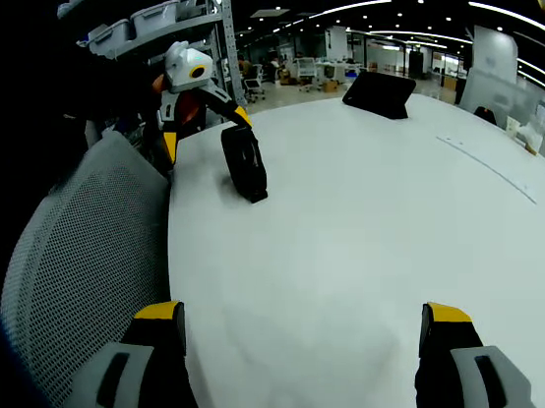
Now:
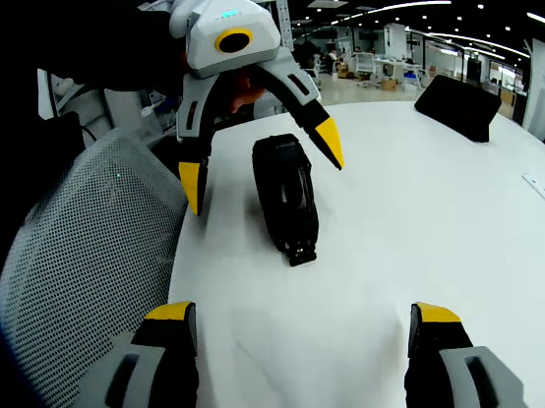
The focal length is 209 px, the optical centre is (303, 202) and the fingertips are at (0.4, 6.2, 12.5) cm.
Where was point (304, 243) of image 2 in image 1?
[260, 188]
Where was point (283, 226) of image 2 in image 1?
[246, 178]
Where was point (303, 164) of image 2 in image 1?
[253, 140]
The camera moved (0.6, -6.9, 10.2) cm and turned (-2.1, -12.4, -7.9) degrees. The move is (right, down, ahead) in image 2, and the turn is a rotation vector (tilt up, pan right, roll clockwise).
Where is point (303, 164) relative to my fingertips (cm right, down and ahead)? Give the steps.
Match in image 1: (253, 140)
Lens distortion: too large to triangulate
Estimated depth ≈ 16.3 cm
Right of the camera = (x − centre x) × depth / focal length = (303 − 303) × 16.3 / 209 = 0.0 cm
Down from the camera = (y − centre y) × depth / focal length = (164 − 202) × 16.3 / 209 = -3.0 cm
From the fingertips = (right, down, depth) − fingertips = (0.0, -3.0, 16.3) − (0.4, 6.2, 12.5) = (-0.4, -9.2, 3.8) cm
Between the fingers? no
